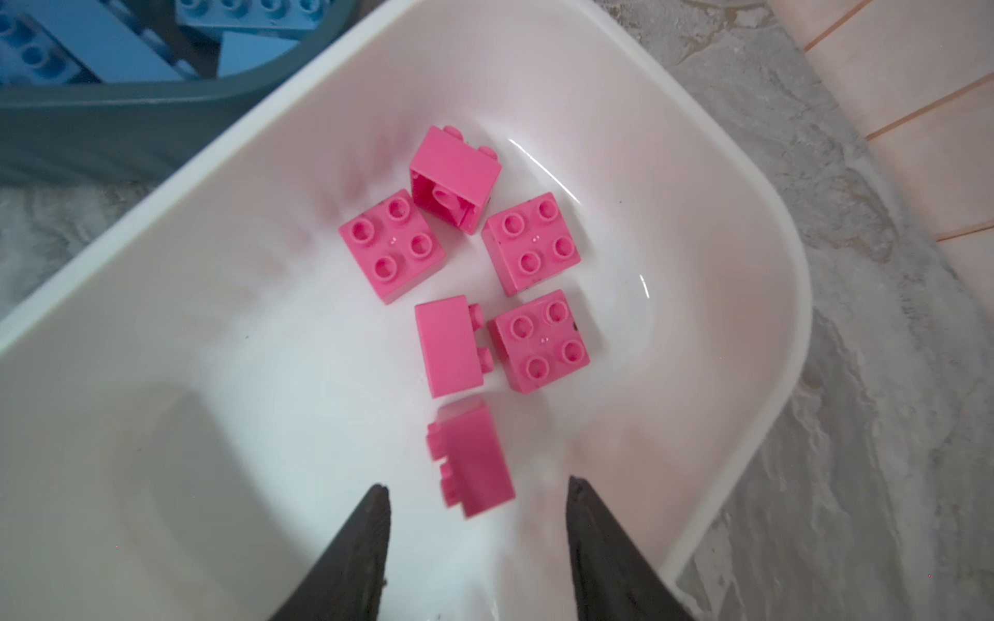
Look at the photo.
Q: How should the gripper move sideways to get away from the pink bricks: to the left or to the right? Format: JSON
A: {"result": "right"}
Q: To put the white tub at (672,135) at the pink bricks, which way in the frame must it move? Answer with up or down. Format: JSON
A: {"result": "down"}
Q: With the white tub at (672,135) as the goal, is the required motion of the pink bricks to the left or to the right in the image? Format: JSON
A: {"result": "right"}
